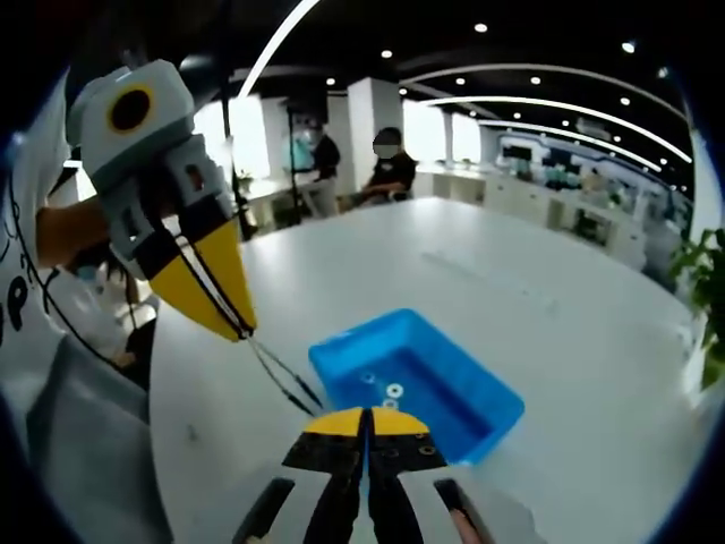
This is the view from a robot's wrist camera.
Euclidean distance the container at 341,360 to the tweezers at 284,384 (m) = 0.072
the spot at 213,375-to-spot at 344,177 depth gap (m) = 3.452
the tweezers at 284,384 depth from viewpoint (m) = 0.244
